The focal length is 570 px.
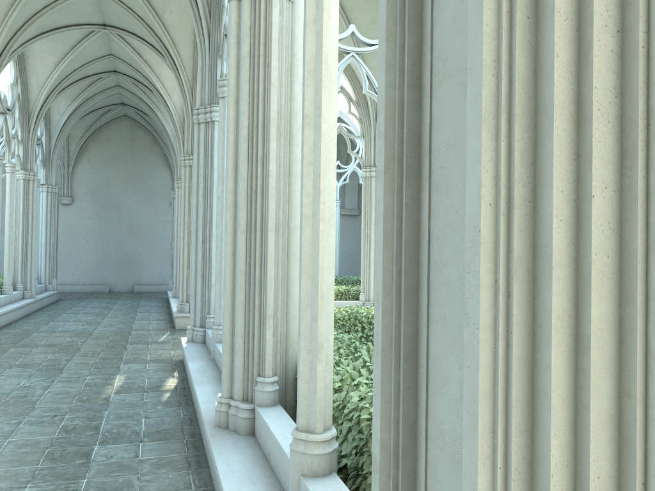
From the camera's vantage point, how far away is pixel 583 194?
85cm

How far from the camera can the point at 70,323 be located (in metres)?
13.7

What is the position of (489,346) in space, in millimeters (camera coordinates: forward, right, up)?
(894, 255, -160)

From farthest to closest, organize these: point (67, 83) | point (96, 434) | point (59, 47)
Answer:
point (67, 83)
point (59, 47)
point (96, 434)

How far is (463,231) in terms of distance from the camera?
1.11 meters

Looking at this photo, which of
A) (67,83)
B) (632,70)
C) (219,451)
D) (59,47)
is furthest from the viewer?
(67,83)

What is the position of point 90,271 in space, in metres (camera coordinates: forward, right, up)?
(24.57, -10.27, -1.12)

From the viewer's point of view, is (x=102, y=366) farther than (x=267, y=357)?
Yes

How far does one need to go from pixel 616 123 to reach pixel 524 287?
280 mm

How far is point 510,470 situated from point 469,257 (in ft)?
1.10

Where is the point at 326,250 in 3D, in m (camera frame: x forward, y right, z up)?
(3.06, -0.01, -0.03)

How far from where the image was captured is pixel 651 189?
32.0 inches

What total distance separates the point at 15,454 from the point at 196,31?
6.75 m

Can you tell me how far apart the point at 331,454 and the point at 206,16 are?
780 cm

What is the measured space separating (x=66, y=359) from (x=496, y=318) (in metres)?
9.56

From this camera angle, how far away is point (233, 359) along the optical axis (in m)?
4.57

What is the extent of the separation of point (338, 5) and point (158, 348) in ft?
27.9

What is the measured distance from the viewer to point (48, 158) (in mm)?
19748

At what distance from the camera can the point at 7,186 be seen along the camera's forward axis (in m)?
15.0

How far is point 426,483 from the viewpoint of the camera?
4.04ft

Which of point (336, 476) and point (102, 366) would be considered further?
point (102, 366)

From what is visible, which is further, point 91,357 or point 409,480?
point 91,357

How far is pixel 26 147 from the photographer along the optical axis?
1651cm
